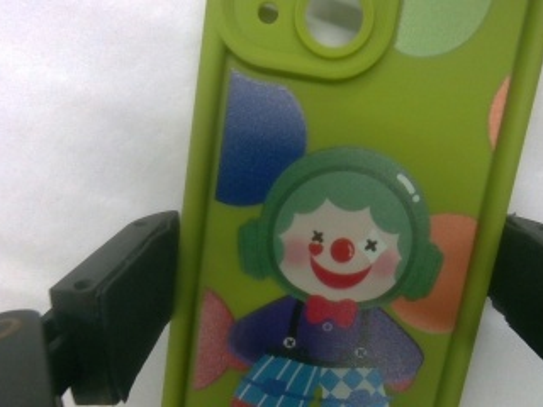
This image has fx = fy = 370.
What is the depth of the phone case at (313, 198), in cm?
7.8
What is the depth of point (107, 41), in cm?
9.5
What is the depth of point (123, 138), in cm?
9.9
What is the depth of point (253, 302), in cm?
8.1
